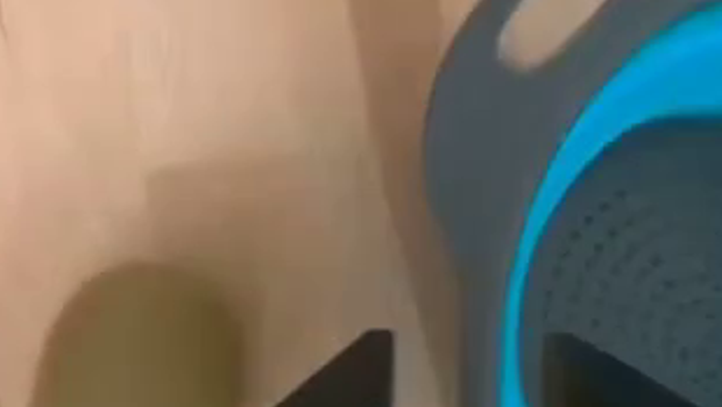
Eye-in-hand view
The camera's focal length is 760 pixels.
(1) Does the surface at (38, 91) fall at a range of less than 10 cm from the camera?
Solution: no
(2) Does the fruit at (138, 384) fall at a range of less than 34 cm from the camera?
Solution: yes
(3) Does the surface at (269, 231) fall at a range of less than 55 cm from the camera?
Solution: yes
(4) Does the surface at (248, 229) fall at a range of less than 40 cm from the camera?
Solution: yes
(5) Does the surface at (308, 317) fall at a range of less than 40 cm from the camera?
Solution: yes
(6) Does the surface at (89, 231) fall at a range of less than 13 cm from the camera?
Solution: no
